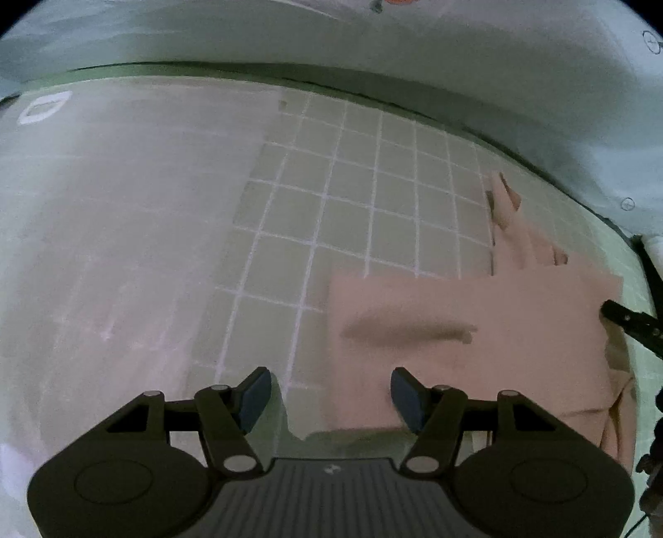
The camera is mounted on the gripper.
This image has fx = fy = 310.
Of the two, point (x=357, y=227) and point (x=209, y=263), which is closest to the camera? point (x=209, y=263)
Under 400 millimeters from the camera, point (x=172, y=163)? yep
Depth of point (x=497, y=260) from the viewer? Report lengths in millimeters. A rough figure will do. 228 millimeters
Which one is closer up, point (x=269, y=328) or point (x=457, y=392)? point (x=457, y=392)
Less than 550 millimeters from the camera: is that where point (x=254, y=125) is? yep
